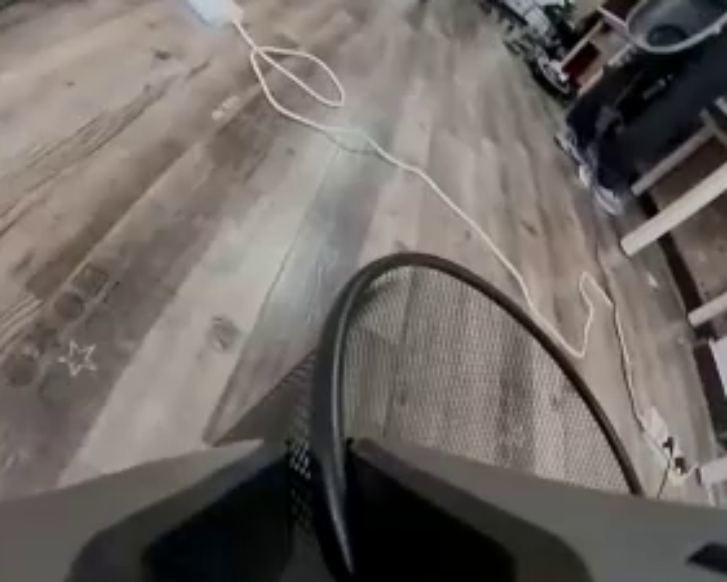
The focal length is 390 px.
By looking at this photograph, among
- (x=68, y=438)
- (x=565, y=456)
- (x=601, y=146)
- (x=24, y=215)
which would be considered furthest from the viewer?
(x=601, y=146)

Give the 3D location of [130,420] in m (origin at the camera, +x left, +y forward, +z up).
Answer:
(0.215, 0.326, -0.128)

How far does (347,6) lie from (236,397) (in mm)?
1433

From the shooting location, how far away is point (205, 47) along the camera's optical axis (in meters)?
0.640

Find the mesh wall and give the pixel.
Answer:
(485, 381)

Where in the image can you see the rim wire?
(332,472)

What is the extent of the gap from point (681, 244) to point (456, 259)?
86.76 inches

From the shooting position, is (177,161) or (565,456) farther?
(565,456)

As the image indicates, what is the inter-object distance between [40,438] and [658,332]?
1.798 m

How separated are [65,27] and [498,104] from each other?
162.9cm

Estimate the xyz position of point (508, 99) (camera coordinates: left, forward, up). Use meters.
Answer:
(-0.739, 1.756, 0.930)

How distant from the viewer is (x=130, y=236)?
40.1cm

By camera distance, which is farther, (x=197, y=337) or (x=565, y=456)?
(x=565, y=456)

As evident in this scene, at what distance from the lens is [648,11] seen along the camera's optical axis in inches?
52.40

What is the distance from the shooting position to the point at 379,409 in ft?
1.627

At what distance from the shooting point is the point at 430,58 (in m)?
1.402

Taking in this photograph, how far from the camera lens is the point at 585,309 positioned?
1.032 meters

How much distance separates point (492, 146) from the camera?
1.240m

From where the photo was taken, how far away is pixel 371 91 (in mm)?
930
